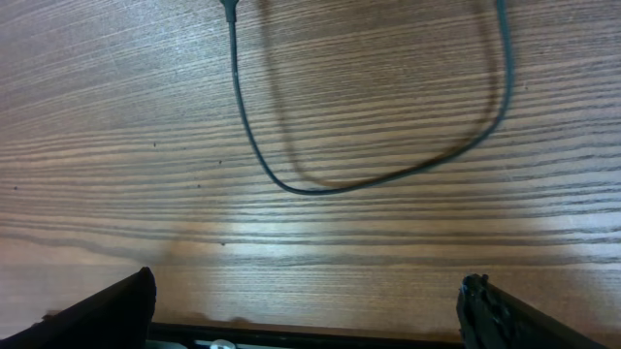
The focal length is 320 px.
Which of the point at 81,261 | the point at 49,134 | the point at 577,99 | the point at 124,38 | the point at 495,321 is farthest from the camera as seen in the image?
the point at 81,261

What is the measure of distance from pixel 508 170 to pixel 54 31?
14.57 inches

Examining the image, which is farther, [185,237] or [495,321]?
[185,237]

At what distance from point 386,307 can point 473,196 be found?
12.8cm

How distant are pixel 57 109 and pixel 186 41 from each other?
155mm

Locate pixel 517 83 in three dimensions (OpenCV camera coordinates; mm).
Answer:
(132, -56, 195)

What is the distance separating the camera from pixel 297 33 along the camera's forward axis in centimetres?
21.5

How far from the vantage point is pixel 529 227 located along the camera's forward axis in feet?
0.743

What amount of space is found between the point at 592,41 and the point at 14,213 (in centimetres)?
54.3

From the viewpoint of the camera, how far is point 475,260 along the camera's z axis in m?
0.245

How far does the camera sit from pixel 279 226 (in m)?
0.276

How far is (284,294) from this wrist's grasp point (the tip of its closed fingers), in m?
0.226

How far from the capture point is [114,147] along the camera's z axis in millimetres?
288

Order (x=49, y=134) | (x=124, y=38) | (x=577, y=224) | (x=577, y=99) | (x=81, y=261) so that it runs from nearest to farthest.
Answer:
1. (x=577, y=99)
2. (x=577, y=224)
3. (x=124, y=38)
4. (x=49, y=134)
5. (x=81, y=261)

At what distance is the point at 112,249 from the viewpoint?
1.114 feet

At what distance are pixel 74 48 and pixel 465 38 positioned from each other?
301 millimetres

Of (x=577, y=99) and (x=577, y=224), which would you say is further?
(x=577, y=224)

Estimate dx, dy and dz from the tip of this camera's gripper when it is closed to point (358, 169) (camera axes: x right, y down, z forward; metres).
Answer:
(0.039, -0.038, 0.146)

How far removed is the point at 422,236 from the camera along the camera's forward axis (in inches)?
9.77

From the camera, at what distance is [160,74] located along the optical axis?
250 mm

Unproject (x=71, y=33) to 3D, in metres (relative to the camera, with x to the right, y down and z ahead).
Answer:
(-0.194, -0.115, 0.256)

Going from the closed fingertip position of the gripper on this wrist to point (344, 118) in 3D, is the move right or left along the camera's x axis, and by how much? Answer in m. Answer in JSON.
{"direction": "right", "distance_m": 0.027}

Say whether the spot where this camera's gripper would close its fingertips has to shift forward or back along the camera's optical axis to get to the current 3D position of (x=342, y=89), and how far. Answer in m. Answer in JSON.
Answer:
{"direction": "forward", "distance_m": 0.127}

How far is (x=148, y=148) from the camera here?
0.279 metres

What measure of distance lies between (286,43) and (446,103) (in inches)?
4.59

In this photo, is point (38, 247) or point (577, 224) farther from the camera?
point (38, 247)

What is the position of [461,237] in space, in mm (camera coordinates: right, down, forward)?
(118, 49, 241)
